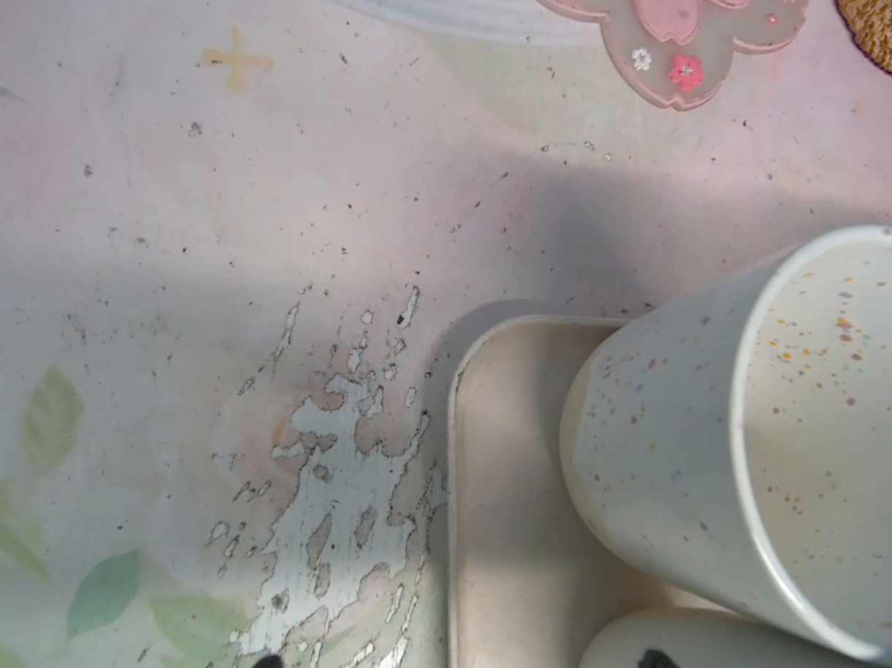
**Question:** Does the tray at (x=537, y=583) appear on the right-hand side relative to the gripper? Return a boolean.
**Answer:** True

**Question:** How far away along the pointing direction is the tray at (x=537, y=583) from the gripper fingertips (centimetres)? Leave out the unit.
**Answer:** 6.6

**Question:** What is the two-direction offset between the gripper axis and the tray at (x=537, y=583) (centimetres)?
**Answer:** 2.7 right / 5.6 down

